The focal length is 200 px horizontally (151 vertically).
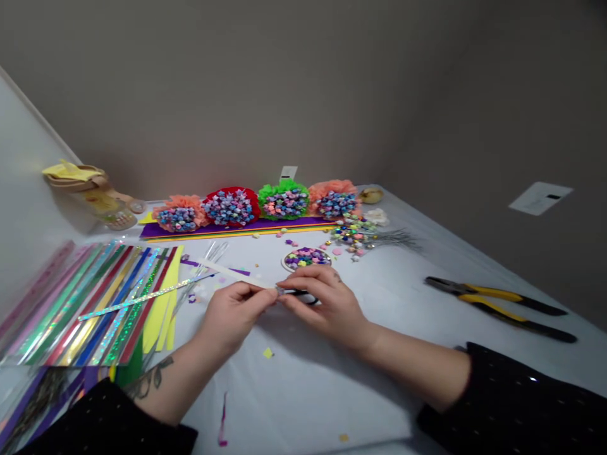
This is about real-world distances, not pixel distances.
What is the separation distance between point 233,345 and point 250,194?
0.340 m

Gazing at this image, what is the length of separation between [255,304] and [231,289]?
3.9 cm

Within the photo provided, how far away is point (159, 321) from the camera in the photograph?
25.3cm

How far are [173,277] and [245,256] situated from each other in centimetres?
14.2

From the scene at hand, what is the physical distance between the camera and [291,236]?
44.2 cm

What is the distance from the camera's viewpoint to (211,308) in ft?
0.699

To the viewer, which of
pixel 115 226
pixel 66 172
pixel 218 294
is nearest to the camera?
pixel 218 294

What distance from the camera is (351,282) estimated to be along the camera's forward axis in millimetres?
378

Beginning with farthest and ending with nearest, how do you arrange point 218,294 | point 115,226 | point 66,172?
point 115,226, point 66,172, point 218,294

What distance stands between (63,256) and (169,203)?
24.2 centimetres

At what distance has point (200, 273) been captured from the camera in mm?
331

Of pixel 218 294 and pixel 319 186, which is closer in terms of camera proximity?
pixel 218 294

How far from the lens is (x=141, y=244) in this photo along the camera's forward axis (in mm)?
346

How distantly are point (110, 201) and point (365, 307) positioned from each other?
1.807 ft

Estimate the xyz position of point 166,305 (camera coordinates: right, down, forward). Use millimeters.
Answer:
(-215, 168, 273)

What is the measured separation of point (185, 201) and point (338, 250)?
0.340 metres

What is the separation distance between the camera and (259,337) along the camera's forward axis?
0.887 ft

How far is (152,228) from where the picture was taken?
0.387 meters

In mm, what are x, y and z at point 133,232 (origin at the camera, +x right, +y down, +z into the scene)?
(-378, 15, 366)

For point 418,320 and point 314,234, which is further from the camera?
point 314,234

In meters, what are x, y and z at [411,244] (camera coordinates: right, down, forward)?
(0.208, 0.046, 0.476)

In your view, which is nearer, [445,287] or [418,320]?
[418,320]

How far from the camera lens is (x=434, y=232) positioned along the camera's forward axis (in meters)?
0.528
